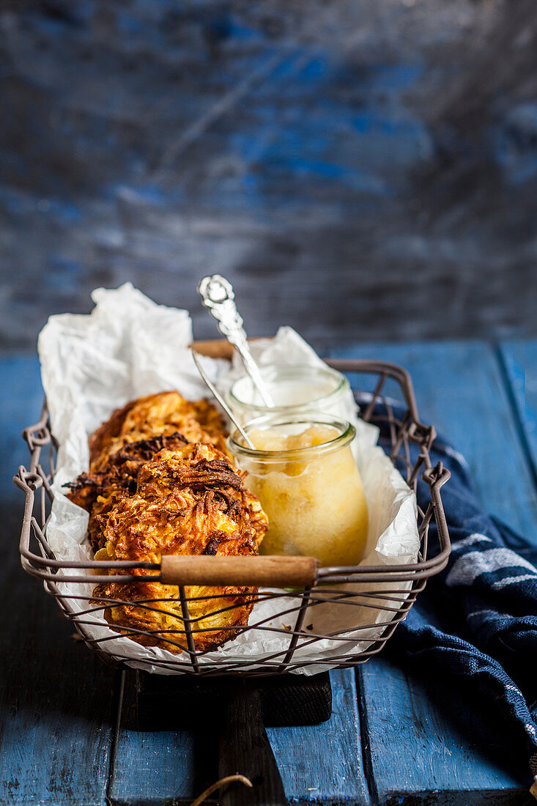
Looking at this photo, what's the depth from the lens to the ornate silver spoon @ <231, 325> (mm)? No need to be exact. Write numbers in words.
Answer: six hundred fifty millimetres
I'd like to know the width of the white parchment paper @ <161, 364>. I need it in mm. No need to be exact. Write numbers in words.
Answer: two hundred eighty-four millimetres
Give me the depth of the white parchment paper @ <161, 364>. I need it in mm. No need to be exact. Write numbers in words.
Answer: seven hundred eight millimetres
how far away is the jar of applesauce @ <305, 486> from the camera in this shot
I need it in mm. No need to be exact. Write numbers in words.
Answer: five hundred ninety millimetres
